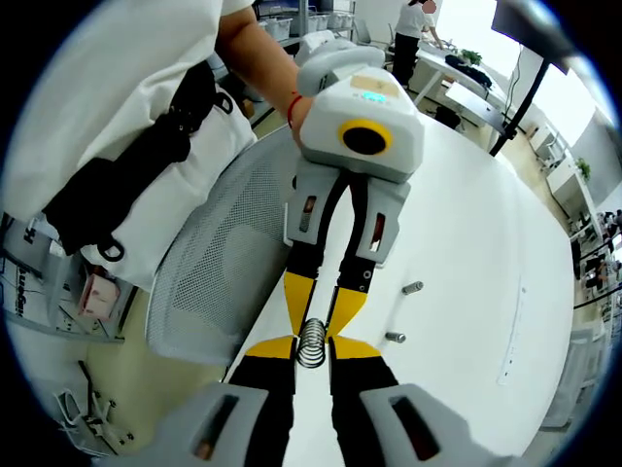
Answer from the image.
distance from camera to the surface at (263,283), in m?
About 0.368 m.
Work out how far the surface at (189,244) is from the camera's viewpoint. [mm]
About 241 mm.
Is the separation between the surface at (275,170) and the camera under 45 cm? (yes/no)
Yes.
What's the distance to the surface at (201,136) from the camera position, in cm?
About 17.3 cm.
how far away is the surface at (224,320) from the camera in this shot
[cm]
About 29.4 cm.
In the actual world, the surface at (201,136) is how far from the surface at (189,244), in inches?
About 5.6 in.
